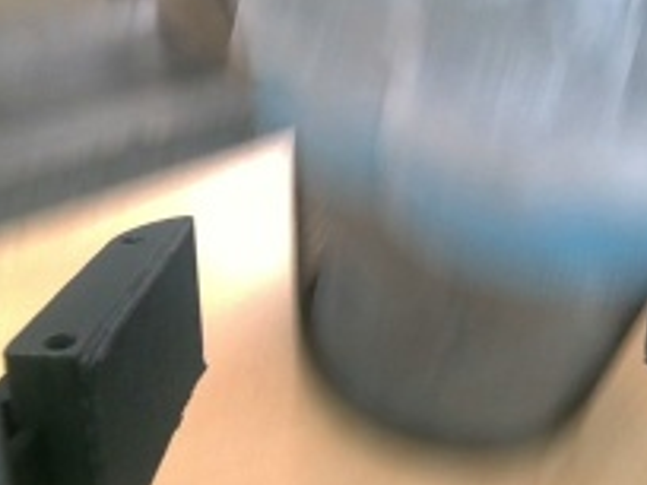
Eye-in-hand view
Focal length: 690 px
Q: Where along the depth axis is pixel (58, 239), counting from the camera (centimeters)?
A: Around 49.0 centimeters.
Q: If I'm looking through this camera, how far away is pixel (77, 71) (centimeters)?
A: Around 193.3 centimeters.
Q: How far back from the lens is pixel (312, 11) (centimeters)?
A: Around 23.3 centimeters.
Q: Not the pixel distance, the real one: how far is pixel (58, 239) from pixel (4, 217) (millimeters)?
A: Around 1049 millimeters.
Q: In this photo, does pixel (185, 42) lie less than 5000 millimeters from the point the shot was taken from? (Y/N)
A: Y.
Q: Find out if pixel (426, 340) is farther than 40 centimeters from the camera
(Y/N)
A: N.
